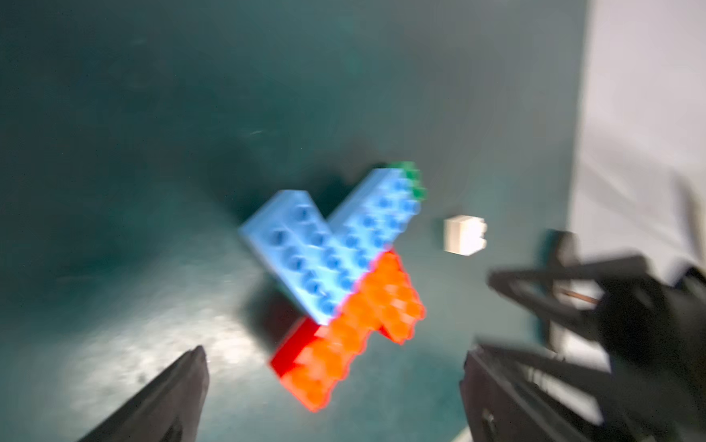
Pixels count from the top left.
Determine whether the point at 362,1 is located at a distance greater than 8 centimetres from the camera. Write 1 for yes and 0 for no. 1
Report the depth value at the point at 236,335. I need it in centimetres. Around 15.2 centimetres.
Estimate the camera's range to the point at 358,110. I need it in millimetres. It's 195 millimetres away.
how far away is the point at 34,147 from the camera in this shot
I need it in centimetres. Roughly 9.3 centimetres from the viewpoint.
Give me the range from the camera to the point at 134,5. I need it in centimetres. Close to 10.8 centimetres.
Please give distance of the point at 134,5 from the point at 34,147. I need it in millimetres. My estimate is 68 millimetres.
